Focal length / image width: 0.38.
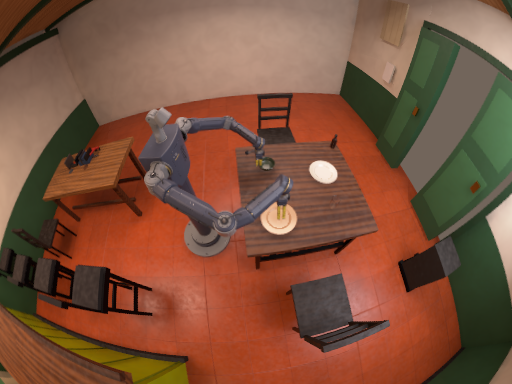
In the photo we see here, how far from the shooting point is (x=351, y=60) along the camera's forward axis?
127.58 inches

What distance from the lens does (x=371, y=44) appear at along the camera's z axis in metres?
2.45

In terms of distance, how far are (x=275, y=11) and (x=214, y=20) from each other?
1.15m

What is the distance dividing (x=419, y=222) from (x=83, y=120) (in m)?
6.88

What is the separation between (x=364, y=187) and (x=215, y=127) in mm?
2193

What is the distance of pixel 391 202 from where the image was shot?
2.32 metres

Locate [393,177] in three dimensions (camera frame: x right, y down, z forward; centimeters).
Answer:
(223.5, -23.6, 258.5)

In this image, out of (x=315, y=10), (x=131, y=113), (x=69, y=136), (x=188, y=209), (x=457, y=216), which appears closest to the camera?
(x=188, y=209)

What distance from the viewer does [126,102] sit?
347.0 centimetres

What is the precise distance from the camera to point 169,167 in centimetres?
95.9

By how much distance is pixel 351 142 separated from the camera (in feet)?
9.96

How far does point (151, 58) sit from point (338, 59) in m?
4.01

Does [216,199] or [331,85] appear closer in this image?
[216,199]

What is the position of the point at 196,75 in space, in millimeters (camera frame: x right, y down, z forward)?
(-1245, -2437, 3404)

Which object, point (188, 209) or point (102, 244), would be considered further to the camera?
point (102, 244)

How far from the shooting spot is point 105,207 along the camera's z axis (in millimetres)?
2302

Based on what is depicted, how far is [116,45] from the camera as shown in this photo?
7.662 ft

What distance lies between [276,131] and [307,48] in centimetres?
247.9

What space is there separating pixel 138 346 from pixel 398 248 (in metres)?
3.25

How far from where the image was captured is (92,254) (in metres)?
1.87

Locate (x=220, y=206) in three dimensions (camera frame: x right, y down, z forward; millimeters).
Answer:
(-433, 177, 2323)

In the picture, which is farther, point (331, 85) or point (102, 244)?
point (331, 85)

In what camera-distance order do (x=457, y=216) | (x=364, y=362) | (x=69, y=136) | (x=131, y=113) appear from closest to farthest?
1. (x=364, y=362)
2. (x=457, y=216)
3. (x=69, y=136)
4. (x=131, y=113)
